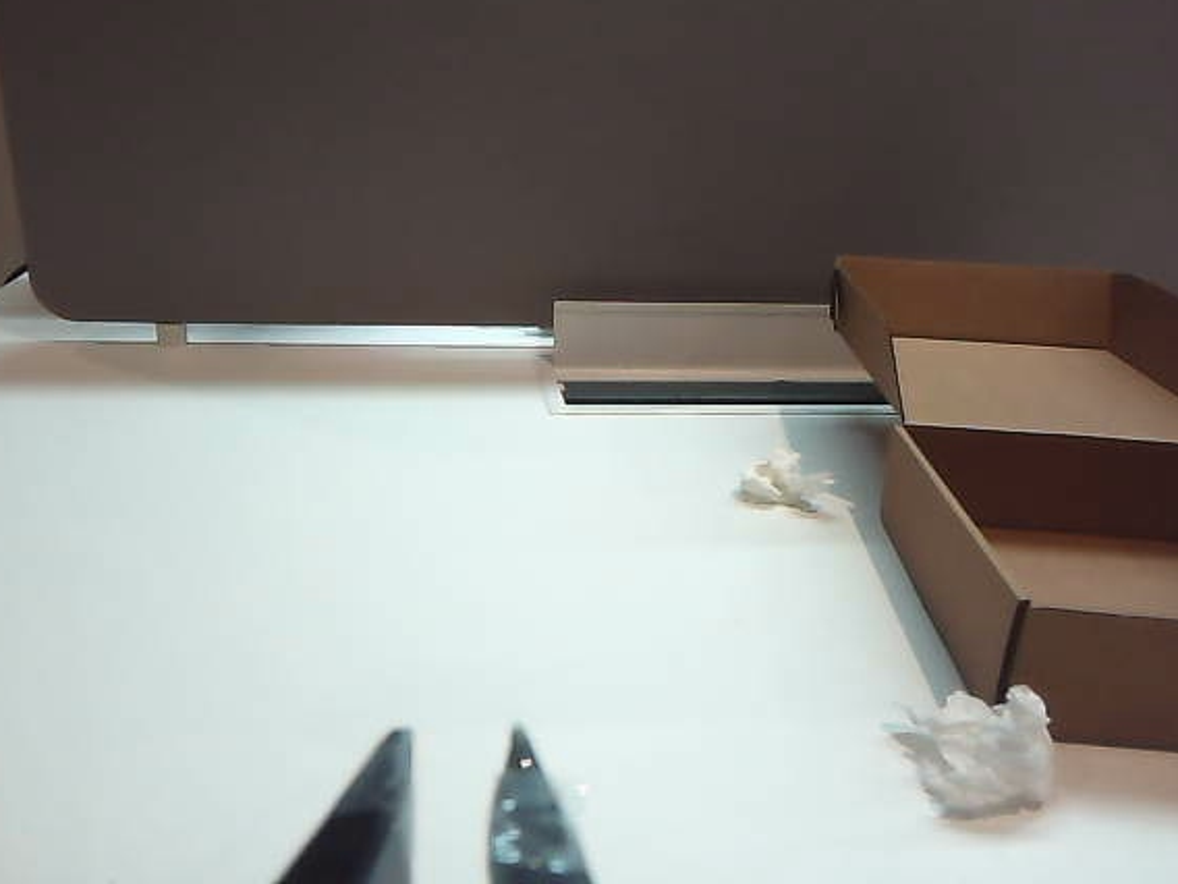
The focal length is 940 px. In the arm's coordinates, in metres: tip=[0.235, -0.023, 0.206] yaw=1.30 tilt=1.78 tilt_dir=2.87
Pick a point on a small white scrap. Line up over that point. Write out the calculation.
Small white scrap: pixel (984, 758)
Where the gripper would land: below the picture
Error right in the picture ≈ 0.170 m
Error up in the picture ≈ 0.217 m
Picture right, in the arm's axes = (cos(yaw), sin(yaw)) = (cos(1.30), sin(1.30)) = (0.267, 0.964)
Picture up, in the arm's axes = (-sin(yaw), cos(yaw)) = (-0.964, 0.267)
Move = error right × picture right + error up × picture up = 0.170 × (0.267, 0.964) + 0.217 × (-0.964, 0.267) = (-0.164, 0.222) m
Target = tip + move = (0.235, -0.023) + (-0.164, 0.222) = (0.071, 0.199) m
Length of the move = √((-0.164)² + 0.222²) = 0.276 m
Lined up before the move (within 0.02 m)? 0.276 ≥ 0.02, so no
